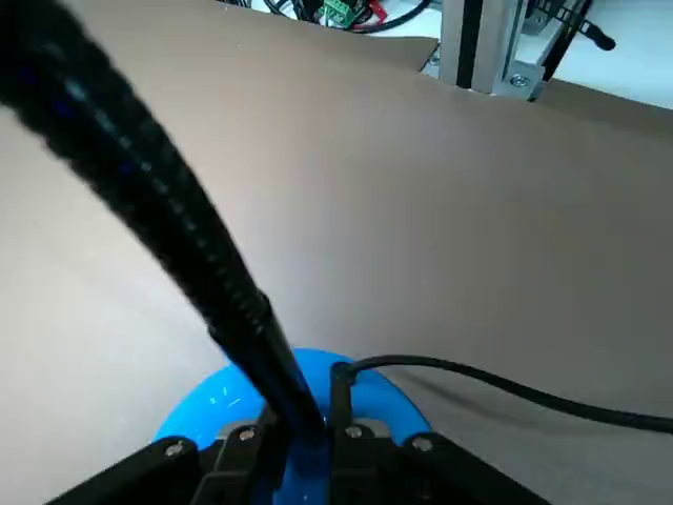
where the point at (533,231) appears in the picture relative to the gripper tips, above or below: above
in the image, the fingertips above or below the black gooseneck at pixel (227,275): below
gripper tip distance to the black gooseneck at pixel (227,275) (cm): 11
